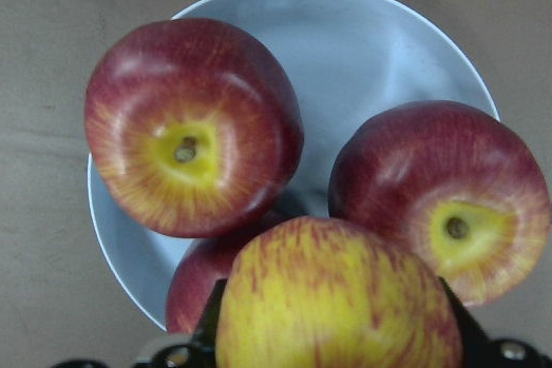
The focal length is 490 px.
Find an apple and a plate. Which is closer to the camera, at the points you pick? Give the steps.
Apple: pixel (339, 306), depth ≈ 11.0 cm
Plate: pixel (376, 42), depth ≈ 20.9 cm
Depths: 11.0 < 20.9
Closer to the camera: apple
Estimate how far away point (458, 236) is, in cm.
16.7
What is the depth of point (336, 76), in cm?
21.5
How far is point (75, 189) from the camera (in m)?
0.236
